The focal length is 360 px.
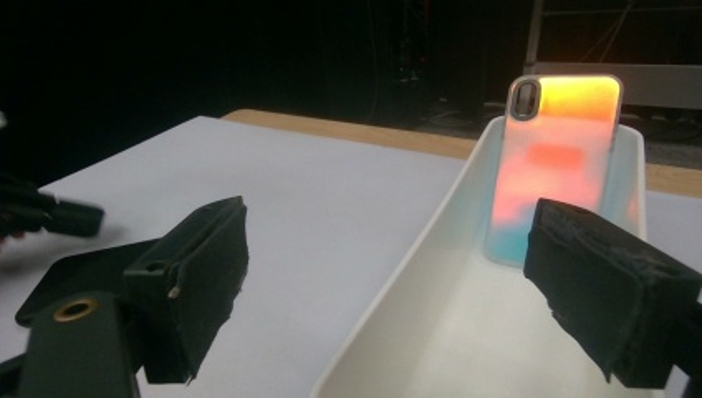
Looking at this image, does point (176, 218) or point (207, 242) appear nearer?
point (207, 242)

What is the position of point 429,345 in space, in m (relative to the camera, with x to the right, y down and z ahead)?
(0.051, 0.095, 0.231)

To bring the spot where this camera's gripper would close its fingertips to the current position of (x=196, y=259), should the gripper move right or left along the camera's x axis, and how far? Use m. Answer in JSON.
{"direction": "left", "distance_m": 0.039}

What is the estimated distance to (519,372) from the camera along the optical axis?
0.213 metres

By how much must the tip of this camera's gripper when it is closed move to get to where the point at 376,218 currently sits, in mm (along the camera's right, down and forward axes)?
(17, 13, 243)

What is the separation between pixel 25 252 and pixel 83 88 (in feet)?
3.013

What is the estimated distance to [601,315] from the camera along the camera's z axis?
72mm

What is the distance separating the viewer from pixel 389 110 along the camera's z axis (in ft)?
5.693

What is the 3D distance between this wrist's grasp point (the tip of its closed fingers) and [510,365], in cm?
16.6

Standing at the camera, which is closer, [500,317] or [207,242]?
[207,242]

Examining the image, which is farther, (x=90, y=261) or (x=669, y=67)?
(x=669, y=67)

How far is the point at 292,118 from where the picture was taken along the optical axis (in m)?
0.664

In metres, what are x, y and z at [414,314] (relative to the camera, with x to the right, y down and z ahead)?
(0.035, 0.063, 0.195)

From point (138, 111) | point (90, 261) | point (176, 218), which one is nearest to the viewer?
point (90, 261)

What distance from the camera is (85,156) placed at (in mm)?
1110

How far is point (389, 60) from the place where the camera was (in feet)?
5.262

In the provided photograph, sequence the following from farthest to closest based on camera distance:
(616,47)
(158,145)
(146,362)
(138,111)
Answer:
(616,47)
(138,111)
(158,145)
(146,362)

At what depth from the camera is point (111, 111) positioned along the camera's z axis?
1.153m

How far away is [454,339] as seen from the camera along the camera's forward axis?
0.236m

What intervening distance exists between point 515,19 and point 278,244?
1661 mm

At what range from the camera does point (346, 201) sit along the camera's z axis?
0.387m

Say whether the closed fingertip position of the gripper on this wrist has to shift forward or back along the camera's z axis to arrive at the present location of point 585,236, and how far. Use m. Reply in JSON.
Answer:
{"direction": "back", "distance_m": 0.036}

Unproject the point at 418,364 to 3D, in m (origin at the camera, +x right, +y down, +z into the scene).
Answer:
(0.042, 0.102, 0.220)

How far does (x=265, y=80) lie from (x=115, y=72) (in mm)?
627

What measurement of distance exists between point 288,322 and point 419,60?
6.599 feet

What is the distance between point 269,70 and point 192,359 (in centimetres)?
167.7

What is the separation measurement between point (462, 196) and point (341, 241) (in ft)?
0.442
